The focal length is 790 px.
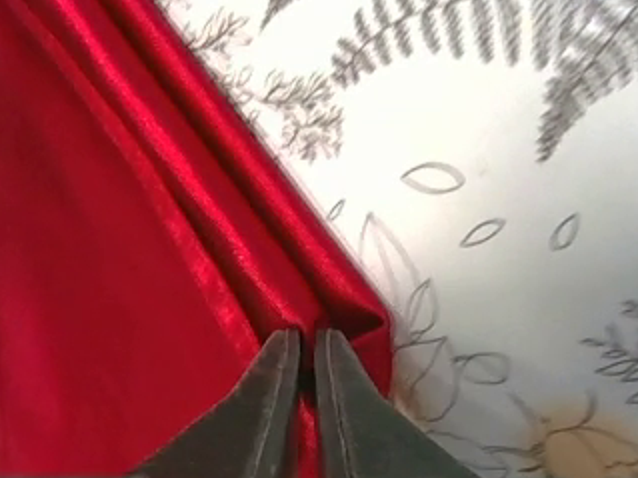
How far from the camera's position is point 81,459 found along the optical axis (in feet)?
0.831

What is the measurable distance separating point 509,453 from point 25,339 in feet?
0.600

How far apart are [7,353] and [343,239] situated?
0.171 m

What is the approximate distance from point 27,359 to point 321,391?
7.31 inches

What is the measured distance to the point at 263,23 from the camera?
161 millimetres

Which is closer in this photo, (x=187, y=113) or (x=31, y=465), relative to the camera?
(x=187, y=113)

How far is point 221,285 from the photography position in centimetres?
17.9

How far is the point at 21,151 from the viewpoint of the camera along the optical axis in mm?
241

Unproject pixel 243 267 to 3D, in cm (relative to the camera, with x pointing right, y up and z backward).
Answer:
(-1.6, -0.6, -17.0)

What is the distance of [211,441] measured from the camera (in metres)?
0.091

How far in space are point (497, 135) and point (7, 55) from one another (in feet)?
0.546

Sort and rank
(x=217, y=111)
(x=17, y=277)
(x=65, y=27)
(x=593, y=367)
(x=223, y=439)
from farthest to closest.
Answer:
(x=17, y=277) → (x=65, y=27) → (x=217, y=111) → (x=593, y=367) → (x=223, y=439)

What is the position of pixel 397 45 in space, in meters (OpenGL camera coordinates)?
(0.014, 0.034, -0.139)

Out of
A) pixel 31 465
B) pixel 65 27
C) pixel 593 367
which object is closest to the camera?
pixel 593 367

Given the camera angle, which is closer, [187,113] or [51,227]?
[187,113]

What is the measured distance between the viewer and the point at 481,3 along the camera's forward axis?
0.416ft

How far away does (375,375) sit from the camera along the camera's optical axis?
15.2 cm

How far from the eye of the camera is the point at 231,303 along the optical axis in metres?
0.178

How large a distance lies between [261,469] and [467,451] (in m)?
0.072

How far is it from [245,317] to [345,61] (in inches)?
2.44

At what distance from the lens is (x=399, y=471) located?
8.2 centimetres

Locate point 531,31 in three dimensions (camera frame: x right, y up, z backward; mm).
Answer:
(33, 32, -122)
